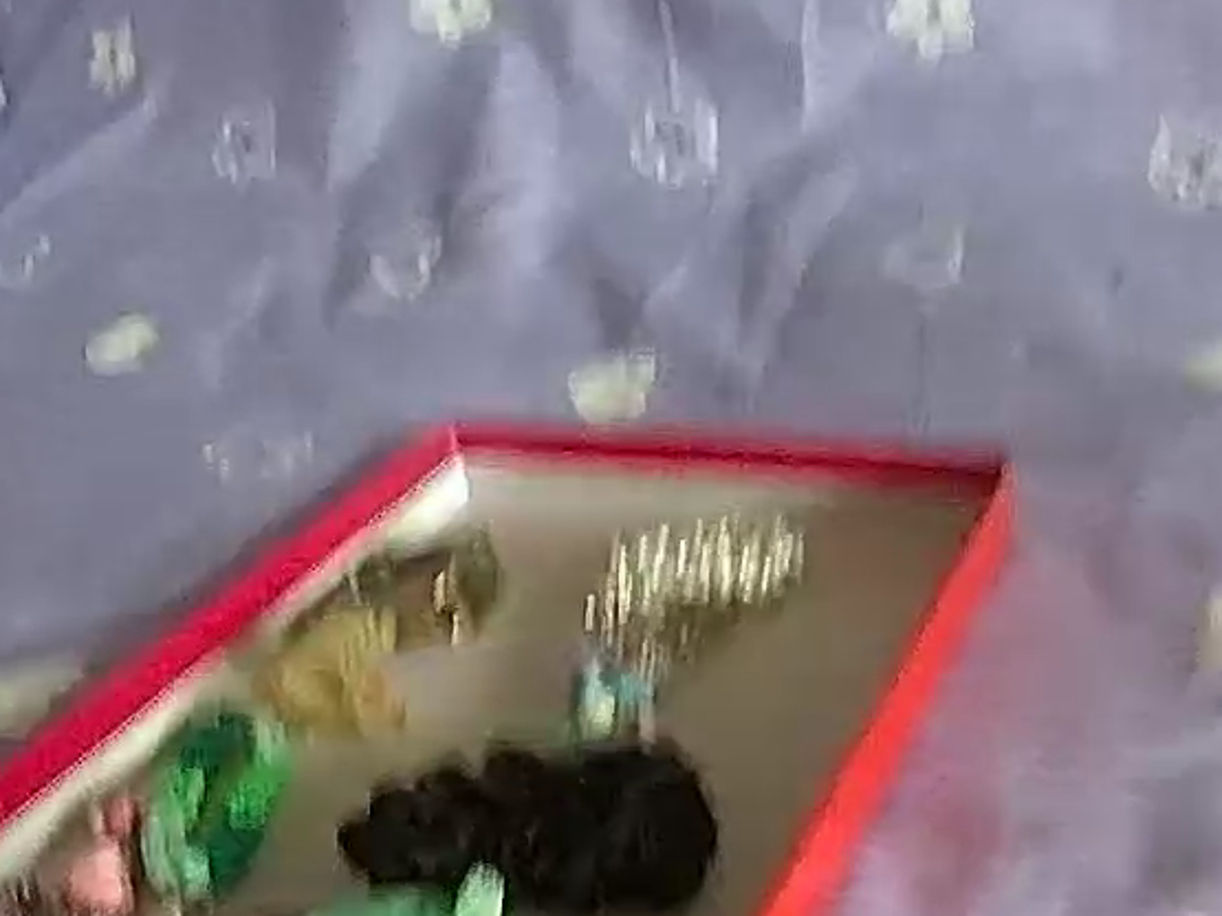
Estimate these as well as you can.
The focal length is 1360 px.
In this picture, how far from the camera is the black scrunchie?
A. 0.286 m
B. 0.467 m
A
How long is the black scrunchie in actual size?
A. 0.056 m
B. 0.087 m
B
